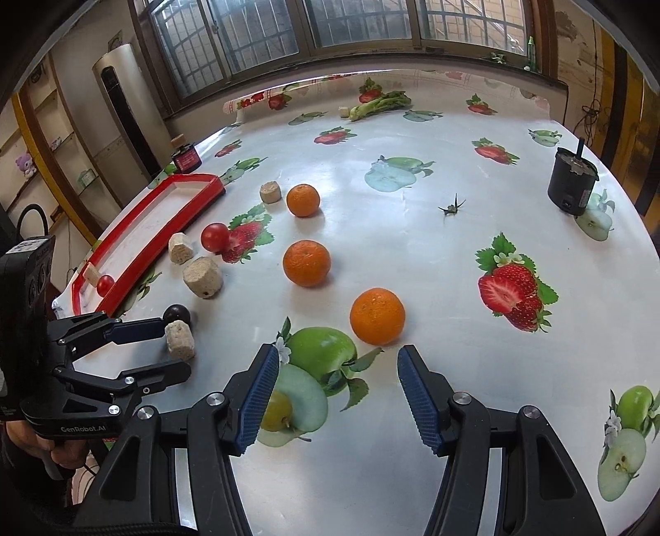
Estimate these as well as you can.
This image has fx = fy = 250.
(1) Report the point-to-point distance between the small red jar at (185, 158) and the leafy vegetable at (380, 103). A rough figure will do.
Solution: 17 inches.
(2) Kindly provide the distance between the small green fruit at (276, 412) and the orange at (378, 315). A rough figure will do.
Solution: 3 inches.
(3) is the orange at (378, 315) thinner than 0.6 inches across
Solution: No.
